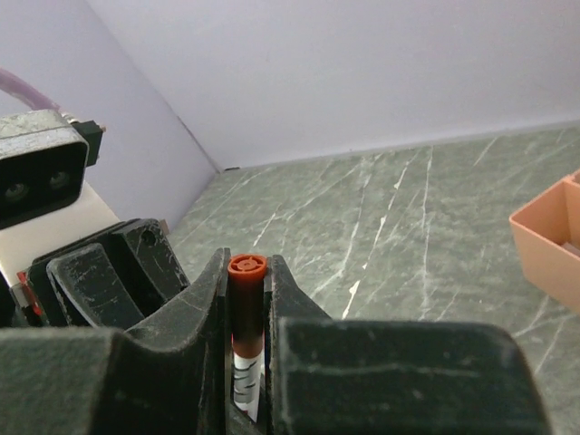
**Check: the red cap located at [246, 300] nearer than 16 cm to camera?**
yes

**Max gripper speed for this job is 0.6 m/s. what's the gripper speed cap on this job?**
0.6 m/s

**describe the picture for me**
A dark gripper holds a slim cylindrical item with a red-orange top and a white lower part over a grey marbled surface, with part of a salmon-coloured bin at the right.

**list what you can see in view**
Gripper jaws, red-topped cylindrical object, salmon-coloured bin, marbled surface, pale wall

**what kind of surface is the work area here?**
Grey marble-look surface with white veins

